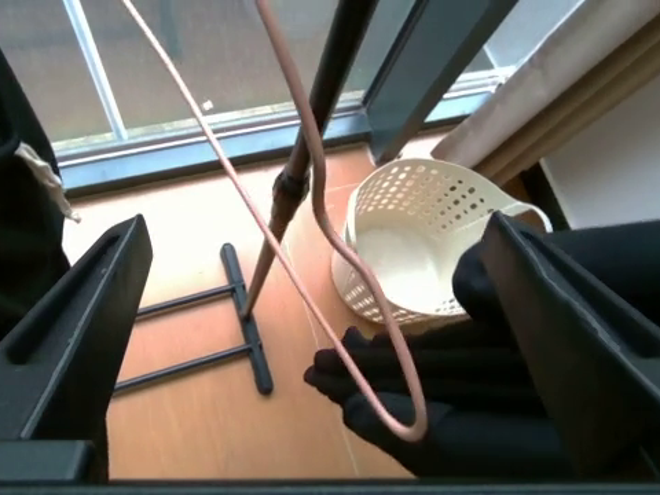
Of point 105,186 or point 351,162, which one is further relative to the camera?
point 351,162

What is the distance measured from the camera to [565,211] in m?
1.425

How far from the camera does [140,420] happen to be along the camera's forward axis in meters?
1.032

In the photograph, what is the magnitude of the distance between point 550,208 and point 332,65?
4.473 feet

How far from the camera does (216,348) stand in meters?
1.119

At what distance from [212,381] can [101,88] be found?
2.446 feet

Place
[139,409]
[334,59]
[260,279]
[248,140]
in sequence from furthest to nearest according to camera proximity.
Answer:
[248,140] → [139,409] → [260,279] → [334,59]

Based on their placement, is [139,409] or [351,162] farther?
[351,162]

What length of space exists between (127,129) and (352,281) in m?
0.717

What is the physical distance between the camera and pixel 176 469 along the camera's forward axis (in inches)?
40.07

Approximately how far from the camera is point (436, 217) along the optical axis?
49.65 inches

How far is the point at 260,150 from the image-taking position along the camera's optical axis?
4.186 ft

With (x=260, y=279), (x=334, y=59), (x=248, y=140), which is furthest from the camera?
(x=248, y=140)

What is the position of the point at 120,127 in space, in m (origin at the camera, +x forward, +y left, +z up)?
(1.123, 0.547, 0.315)

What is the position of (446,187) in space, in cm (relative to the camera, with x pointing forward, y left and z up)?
(115.5, -28.8, 15.0)

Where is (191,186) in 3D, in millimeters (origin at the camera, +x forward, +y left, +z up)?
(1250, 394, 175)

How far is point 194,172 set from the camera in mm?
1251

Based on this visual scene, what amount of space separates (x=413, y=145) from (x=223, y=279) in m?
0.763

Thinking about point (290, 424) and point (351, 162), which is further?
point (351, 162)

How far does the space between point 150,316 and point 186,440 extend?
12.37 inches

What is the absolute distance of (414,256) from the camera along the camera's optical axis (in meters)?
1.330

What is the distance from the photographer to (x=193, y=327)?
1124 mm

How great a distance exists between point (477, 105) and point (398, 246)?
58.4 centimetres
